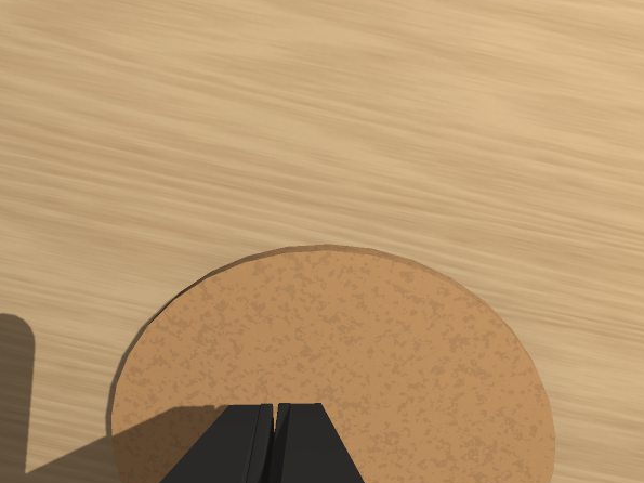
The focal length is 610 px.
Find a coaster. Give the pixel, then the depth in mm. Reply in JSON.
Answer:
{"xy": [356, 353], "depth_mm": 134}

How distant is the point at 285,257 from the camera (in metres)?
0.127

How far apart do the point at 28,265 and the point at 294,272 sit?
61mm

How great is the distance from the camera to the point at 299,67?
0.118 meters

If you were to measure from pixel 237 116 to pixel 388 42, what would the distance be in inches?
1.29

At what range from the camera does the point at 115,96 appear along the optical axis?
0.123 meters

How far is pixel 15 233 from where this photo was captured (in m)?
0.135

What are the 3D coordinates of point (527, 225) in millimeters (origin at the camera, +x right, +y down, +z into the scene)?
(42, -3, 125)

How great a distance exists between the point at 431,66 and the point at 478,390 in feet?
0.230

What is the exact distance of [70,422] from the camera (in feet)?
0.494

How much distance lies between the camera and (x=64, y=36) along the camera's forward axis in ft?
0.394

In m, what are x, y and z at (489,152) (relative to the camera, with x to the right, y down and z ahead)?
(0.033, -0.018, 0.121)

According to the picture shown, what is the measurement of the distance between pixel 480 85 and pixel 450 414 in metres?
0.072

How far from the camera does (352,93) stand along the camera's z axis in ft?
0.391

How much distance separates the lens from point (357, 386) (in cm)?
13.6
